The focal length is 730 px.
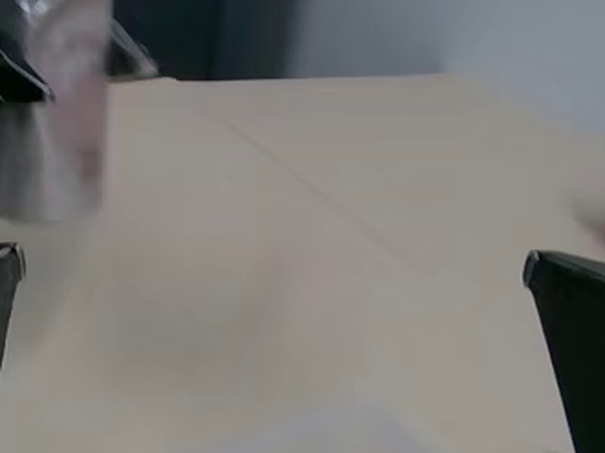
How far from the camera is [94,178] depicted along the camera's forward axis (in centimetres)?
31.8

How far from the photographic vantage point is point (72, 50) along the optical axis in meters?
0.28

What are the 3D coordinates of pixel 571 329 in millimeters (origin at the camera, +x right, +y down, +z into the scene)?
(33, 13, 95)

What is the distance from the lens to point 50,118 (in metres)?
0.28

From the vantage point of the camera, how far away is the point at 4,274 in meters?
0.09

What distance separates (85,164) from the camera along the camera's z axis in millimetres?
308

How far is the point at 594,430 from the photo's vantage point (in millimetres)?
88

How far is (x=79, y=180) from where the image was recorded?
0.31 m

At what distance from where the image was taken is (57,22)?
0.880 feet

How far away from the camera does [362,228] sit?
513mm

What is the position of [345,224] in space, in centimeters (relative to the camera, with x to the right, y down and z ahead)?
(2.9, -0.1, 51.5)

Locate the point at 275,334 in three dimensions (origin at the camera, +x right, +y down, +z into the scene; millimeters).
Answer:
(-15, 57, 380)
